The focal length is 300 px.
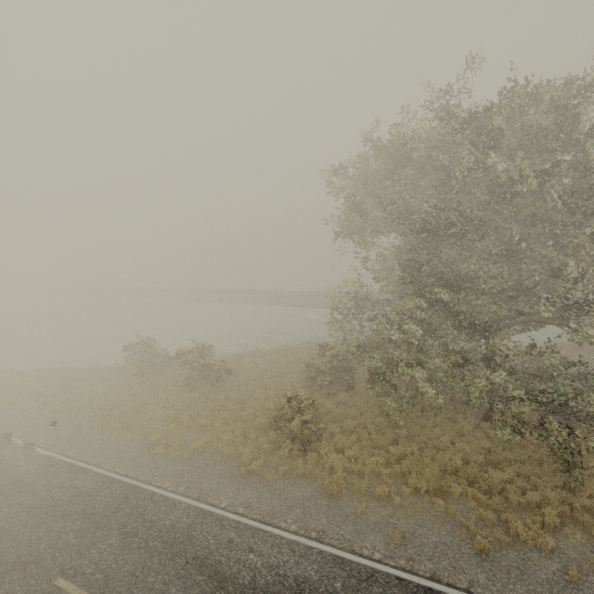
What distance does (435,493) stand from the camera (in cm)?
1162

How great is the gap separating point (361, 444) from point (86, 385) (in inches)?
796

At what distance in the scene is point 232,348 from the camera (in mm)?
27641

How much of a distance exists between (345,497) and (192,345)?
2144 centimetres

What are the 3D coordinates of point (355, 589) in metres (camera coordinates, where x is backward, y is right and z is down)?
(-8.67, 1.69, 8.55)

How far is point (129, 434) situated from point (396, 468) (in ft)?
45.7

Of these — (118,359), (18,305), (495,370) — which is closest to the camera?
(495,370)

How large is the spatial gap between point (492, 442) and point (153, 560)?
47.8ft

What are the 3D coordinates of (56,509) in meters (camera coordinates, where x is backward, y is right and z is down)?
(-11.84, -9.60, 8.45)

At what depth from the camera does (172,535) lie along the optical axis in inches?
416

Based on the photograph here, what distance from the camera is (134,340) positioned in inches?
1255

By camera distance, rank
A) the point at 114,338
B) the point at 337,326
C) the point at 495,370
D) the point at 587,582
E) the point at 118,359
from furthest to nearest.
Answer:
the point at 114,338
the point at 118,359
the point at 337,326
the point at 495,370
the point at 587,582

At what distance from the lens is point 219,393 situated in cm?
1998

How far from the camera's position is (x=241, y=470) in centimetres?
1326

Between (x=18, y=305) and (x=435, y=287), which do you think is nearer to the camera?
(x=435, y=287)

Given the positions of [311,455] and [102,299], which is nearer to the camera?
[311,455]

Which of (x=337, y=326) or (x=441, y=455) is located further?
(x=337, y=326)

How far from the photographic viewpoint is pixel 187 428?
54.7ft

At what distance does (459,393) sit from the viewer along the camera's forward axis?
13.9 meters

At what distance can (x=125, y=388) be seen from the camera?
2089 cm

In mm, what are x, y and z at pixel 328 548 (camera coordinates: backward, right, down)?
(-9883, 1035, 8354)
